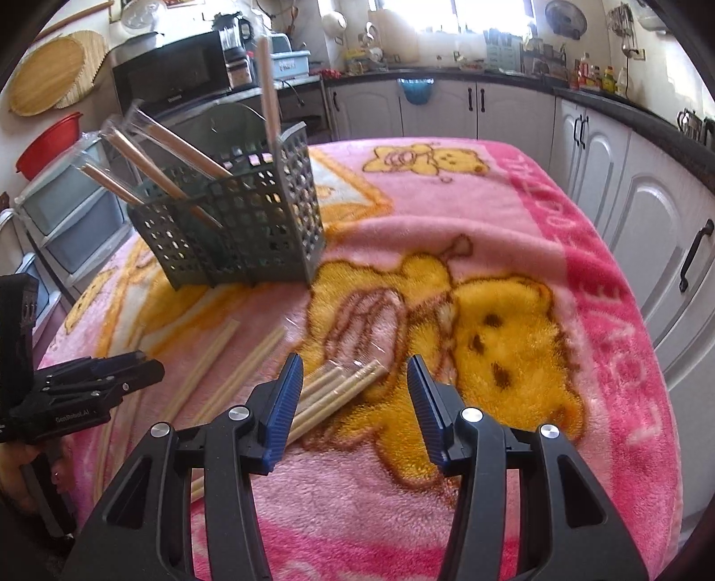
- the spot at pixel <355, 69> range from camera: 1.419 meters.
- range to the spot at pixel <361, 84>: 1.179 meters.
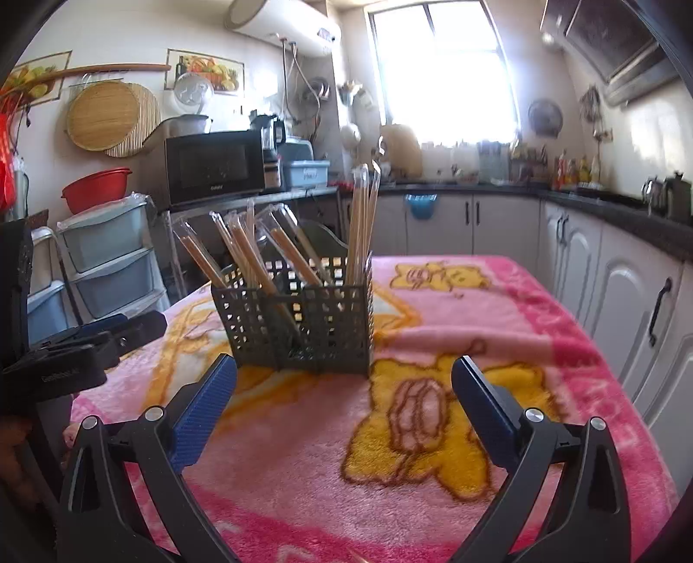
- the spot at pixel <404, 195> range from camera: 1.501 meters.
- range to the spot at pixel <528, 247>: 1.245 meters.
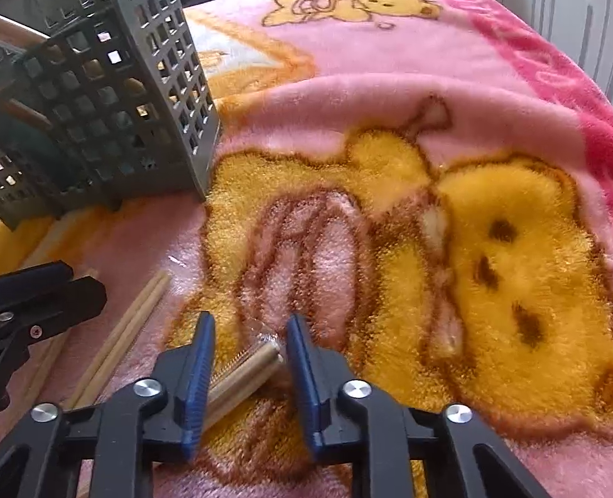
- the spot at pixel <147, 429> range from camera: 0.064 meters.
- range to the spot at pixel <346, 315>: 0.125 meters.
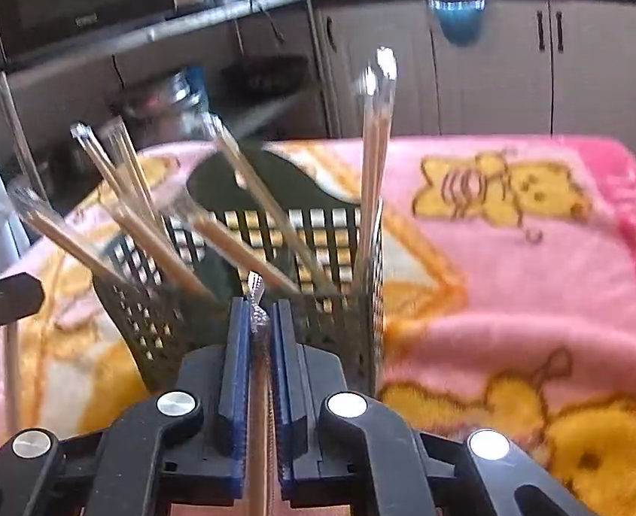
- the spot at pixel <434, 290> range from camera: 0.386 meters.
- range to the spot at pixel <631, 211>: 0.419 meters.
